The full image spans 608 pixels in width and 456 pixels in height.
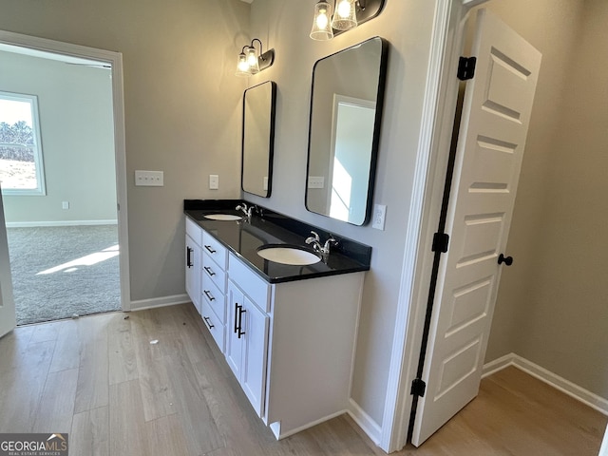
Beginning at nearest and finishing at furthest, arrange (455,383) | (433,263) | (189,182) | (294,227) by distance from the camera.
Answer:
1. (433,263)
2. (455,383)
3. (294,227)
4. (189,182)

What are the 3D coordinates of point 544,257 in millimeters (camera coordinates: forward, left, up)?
(2158, -1643, -204)

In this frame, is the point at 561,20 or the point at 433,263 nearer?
the point at 433,263

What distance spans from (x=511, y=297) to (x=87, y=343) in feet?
9.70

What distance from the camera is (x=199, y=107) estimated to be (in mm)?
2699

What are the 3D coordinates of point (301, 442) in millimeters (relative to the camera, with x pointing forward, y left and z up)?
(1538, 12, -1041)

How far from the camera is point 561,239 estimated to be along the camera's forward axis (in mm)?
2074

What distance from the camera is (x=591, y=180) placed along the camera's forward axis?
6.33ft

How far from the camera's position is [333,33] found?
69.4 inches

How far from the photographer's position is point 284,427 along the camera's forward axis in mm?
1548

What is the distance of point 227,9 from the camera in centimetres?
265

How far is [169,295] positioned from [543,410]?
2.87 meters

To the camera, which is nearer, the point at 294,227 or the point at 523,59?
the point at 523,59

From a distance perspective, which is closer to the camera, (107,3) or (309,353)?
(309,353)

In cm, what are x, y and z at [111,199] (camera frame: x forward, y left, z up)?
(593, 361, 54)

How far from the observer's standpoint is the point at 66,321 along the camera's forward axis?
2.50m

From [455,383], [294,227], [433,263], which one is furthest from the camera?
[294,227]

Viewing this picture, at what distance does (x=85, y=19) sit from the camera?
222 centimetres

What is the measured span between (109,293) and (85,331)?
71 cm

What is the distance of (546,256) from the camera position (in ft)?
7.05

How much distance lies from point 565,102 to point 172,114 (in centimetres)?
280

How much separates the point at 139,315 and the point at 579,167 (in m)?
3.37

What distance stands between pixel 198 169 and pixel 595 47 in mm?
2885
